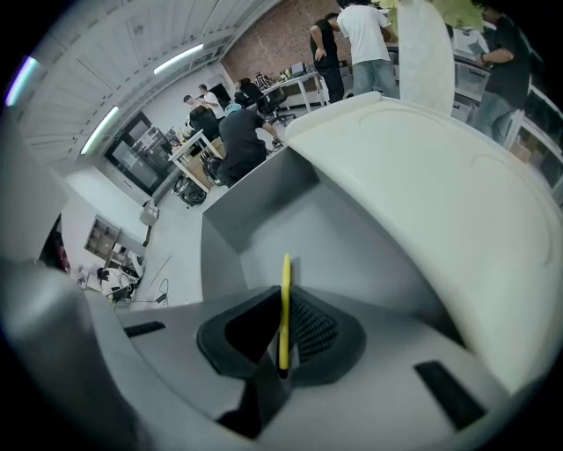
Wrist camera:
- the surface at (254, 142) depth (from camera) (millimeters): 1017
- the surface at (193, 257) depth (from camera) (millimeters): 1269
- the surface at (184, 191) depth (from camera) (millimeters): 1666
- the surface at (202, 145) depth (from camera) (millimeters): 2325
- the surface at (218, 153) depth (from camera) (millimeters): 1725
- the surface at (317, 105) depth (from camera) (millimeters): 2395
